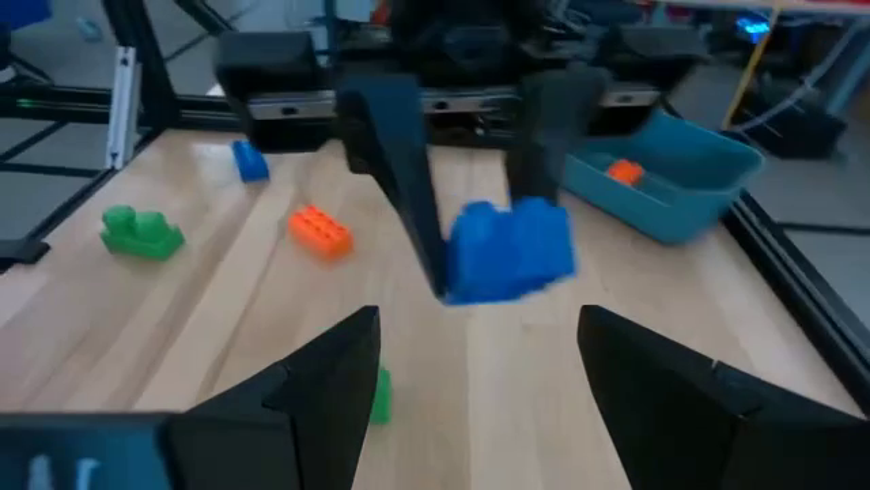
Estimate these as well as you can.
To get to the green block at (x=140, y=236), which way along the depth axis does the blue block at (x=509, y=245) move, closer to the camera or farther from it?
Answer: farther
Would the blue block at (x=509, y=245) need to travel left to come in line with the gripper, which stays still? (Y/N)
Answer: Y
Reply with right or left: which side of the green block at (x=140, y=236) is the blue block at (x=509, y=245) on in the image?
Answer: right
